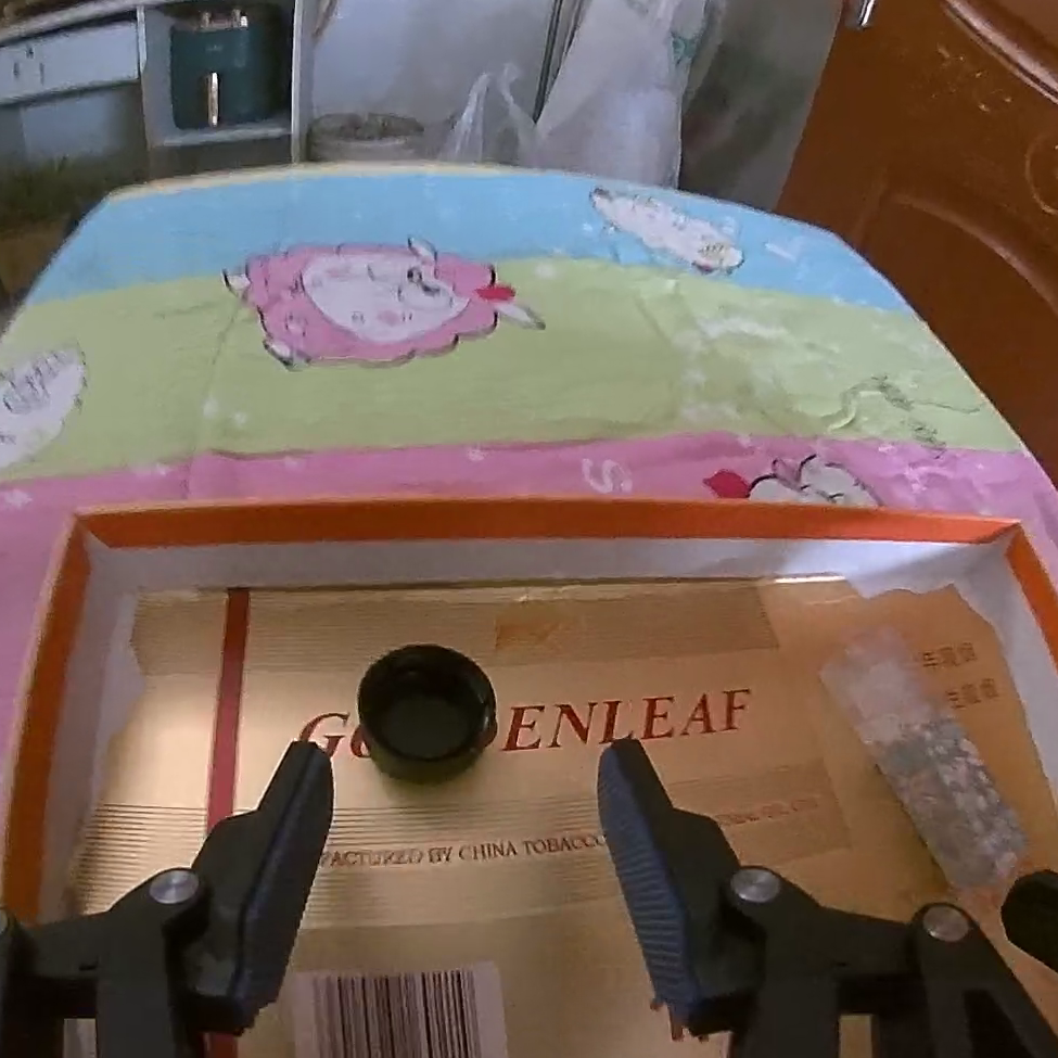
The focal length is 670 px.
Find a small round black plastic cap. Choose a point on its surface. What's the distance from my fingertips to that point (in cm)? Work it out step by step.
Where the fingertips would meet: at (469, 759), depth ≈ 13.1 cm
Small round black plastic cap: at (429, 715), depth ≈ 14.9 cm
Forward = object depth − fingertip depth = 14.9 − 13.1 = 1.8 cm
Right of the fingertips ≈ -0.9 cm
Down from the fingertips ≈ -0.5 cm
Total distance = √(forward² + right² + down²) = √(1.8² + (-0.9)² + (-0.5)²) = 2.1 cm
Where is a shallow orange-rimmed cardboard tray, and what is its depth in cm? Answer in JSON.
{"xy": [585, 512], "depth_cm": 16.0}
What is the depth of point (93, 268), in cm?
27.0
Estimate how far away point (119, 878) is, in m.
0.119
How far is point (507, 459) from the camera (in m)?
0.210
